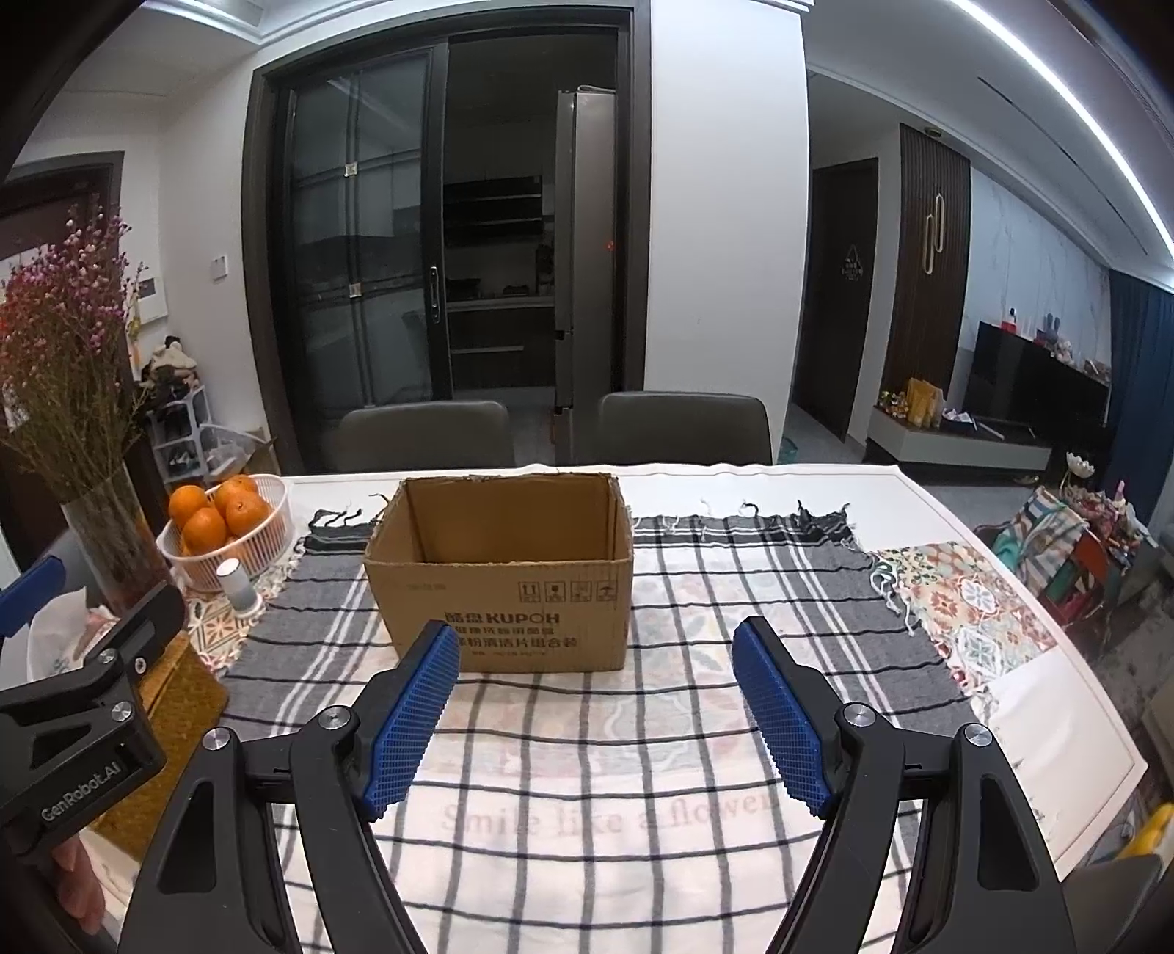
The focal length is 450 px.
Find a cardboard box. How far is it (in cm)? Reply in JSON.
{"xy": [564, 607], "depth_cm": 38.1}
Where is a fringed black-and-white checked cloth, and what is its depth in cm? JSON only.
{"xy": [617, 813], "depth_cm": 30.7}
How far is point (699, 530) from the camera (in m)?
0.661
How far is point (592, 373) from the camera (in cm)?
180.5
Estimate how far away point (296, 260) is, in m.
1.321
